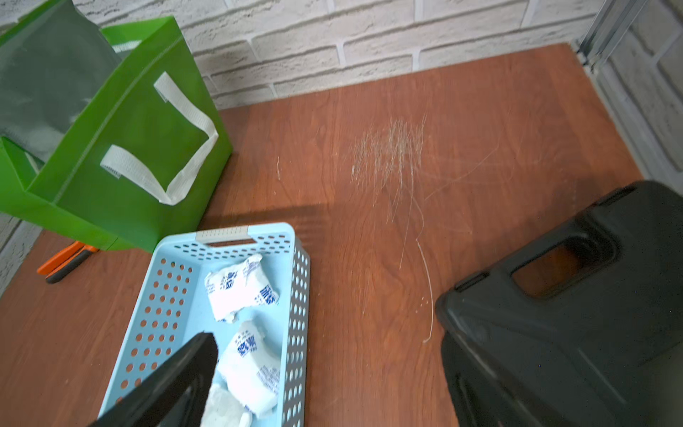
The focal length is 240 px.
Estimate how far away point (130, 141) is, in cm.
28.5
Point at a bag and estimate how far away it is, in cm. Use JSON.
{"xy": [148, 131], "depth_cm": 30.6}
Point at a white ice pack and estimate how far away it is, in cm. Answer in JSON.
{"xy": [238, 286], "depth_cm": 31.9}
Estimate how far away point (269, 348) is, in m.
0.304
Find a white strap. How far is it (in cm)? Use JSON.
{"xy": [119, 162], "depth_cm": 27.3}
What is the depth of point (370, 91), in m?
0.461
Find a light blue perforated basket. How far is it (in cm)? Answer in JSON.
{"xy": [171, 313], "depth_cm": 34.0}
